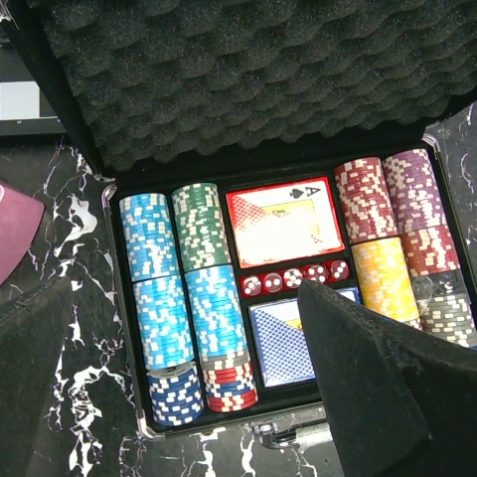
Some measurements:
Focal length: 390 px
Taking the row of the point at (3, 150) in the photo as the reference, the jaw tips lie below it.
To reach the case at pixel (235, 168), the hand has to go right.
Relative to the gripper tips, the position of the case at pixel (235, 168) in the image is higher.
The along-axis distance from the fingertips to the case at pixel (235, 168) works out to 6.9 inches.
